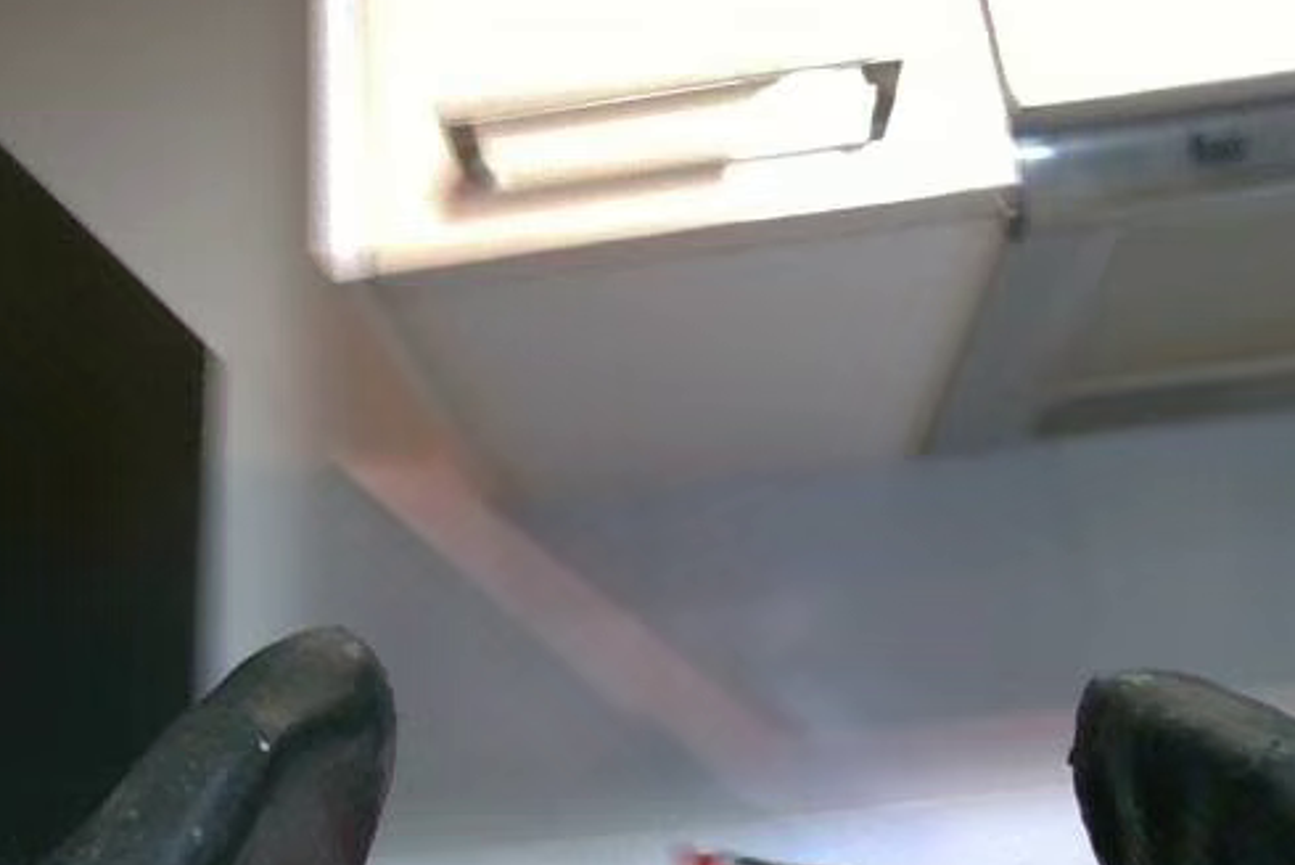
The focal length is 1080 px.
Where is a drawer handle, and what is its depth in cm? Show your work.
Location: (471, 133)
Edges: (455, 159), (895, 99)
Size in the image = sqrt((895 - 455)^2 + (159 - 99)^2) = 444 px
Real size: about 20.2 cm
Depth = focal length * real size / size in the image = 1080 * 20.2 / 444 = 49.1 cm
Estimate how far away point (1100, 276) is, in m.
0.585
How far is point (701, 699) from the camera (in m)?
0.819
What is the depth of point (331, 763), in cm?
8.1
